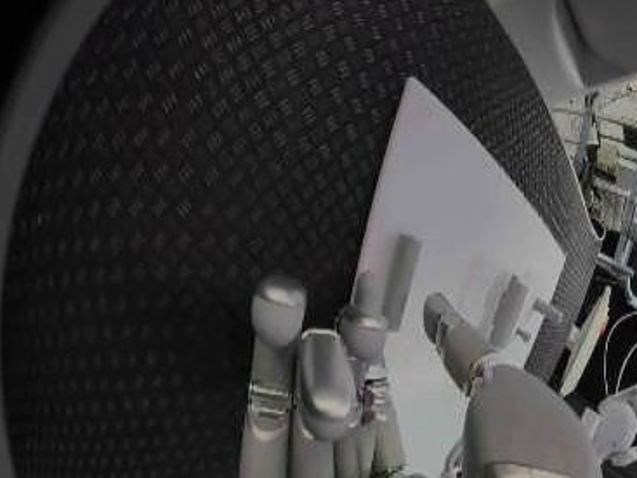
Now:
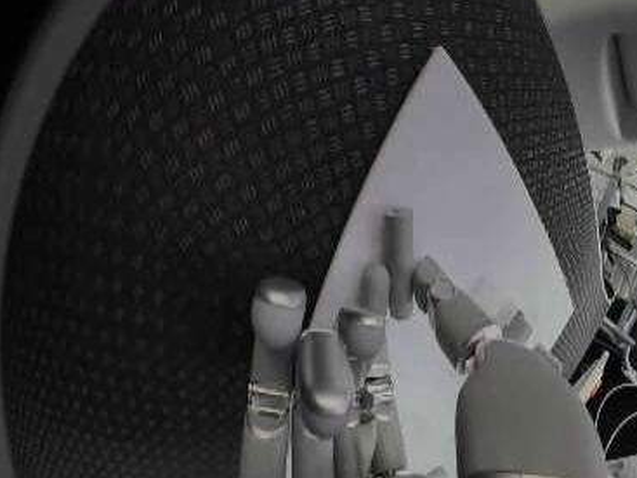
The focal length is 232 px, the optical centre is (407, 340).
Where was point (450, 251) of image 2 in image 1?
[448, 247]
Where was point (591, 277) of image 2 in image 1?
[578, 225]
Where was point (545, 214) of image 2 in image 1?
[527, 188]
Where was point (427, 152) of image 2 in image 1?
[418, 173]
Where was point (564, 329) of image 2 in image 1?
[561, 278]
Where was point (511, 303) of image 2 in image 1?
[505, 271]
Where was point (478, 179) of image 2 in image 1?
[462, 181]
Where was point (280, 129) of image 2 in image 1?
[297, 191]
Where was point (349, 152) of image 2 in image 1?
[357, 194]
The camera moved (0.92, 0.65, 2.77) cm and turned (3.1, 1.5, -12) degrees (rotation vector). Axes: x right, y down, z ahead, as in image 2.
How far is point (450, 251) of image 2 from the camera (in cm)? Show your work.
Match in image 1: (448, 247)
Lens distortion: too large to triangulate
Estimated depth ≈ 14.5 cm
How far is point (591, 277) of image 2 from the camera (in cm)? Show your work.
Match in image 1: (578, 225)
Lens distortion: too large to triangulate
Estimated depth ≈ 33.7 cm
